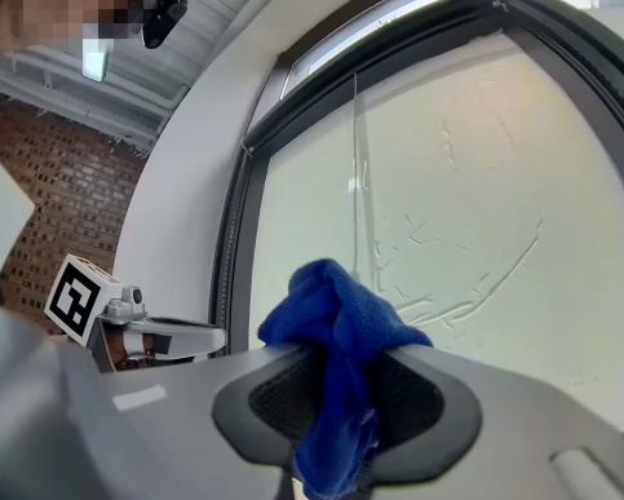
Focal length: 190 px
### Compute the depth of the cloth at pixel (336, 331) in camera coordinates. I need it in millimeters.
about 97 mm

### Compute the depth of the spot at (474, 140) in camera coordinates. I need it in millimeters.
about 206 mm

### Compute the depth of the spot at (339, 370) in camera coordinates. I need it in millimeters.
about 99 mm

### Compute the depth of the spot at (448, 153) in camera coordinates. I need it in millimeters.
about 236 mm

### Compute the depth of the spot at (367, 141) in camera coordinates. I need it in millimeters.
about 368 mm

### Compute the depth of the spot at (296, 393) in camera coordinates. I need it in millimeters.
about 81 mm

